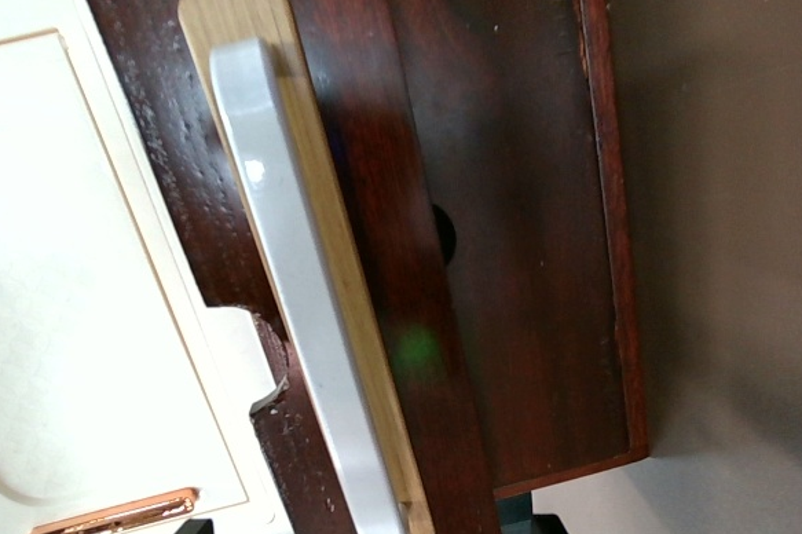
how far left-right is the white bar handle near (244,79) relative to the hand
0.027 m left

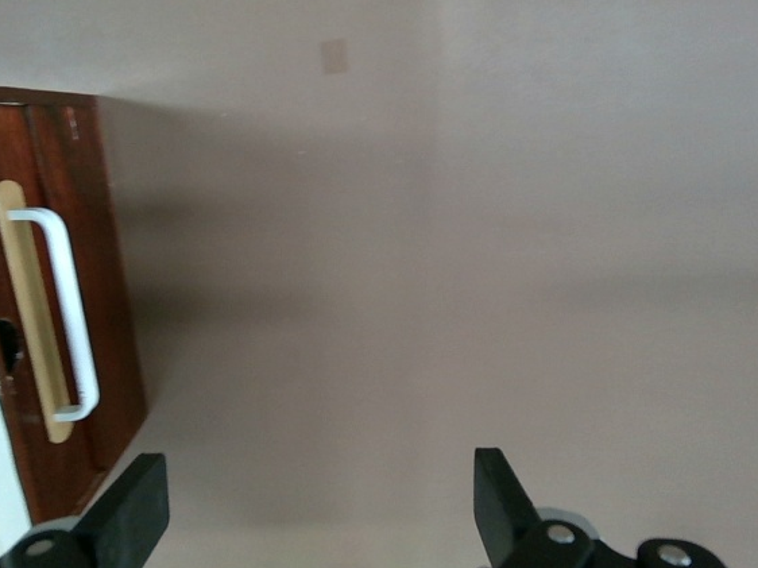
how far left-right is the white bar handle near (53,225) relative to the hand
0.203 m left

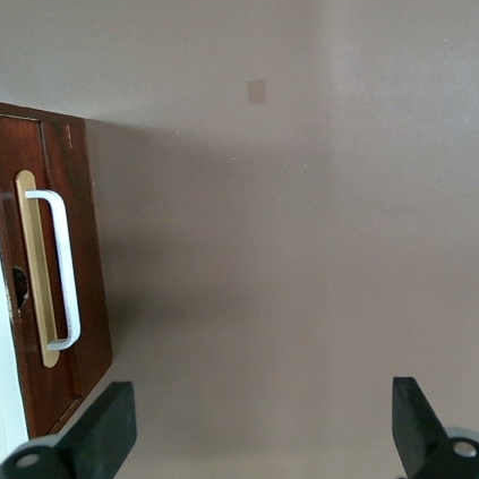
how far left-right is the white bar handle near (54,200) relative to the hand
0.227 m left

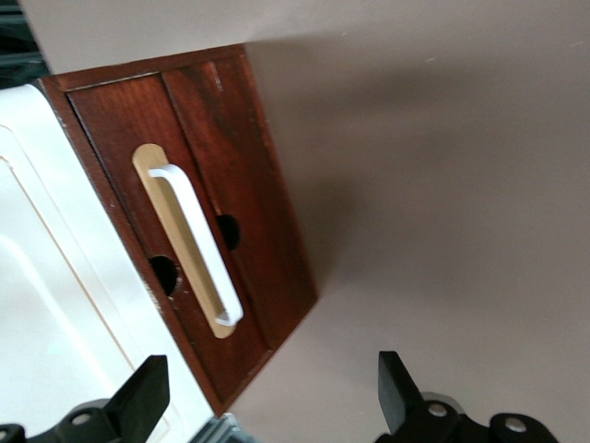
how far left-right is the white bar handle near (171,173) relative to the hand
0.091 m left

